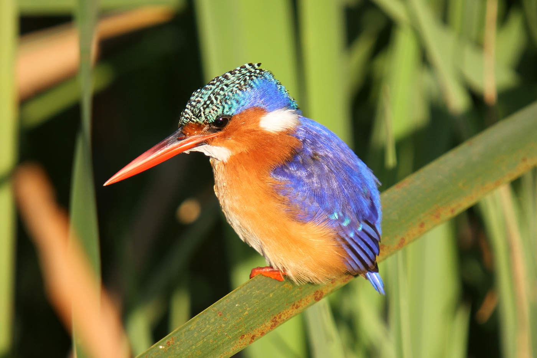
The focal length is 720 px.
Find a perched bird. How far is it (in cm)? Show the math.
Pixel: (279, 179)
Endpoints: (193, 93), (382, 282)
Size in the image = √((382 − 193)² + (282 − 93)²) = 267 px
Real size ≈ 9.0 cm
Distance from the camera = focal length × real size / size in the image = 720 × 9.0 / 267 = 24.3 cm
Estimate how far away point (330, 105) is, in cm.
26.3
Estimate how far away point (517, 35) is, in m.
0.31
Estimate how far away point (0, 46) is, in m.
0.24
